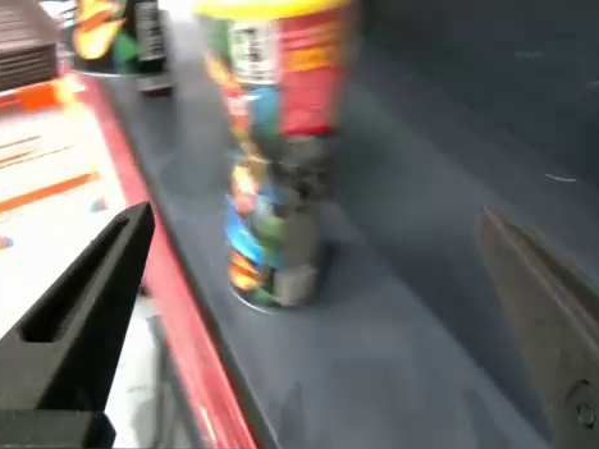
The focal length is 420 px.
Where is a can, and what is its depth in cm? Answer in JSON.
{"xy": [117, 37], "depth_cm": 42.8}
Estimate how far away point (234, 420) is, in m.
0.258
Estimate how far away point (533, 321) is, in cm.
9.6
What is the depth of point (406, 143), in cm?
45.6
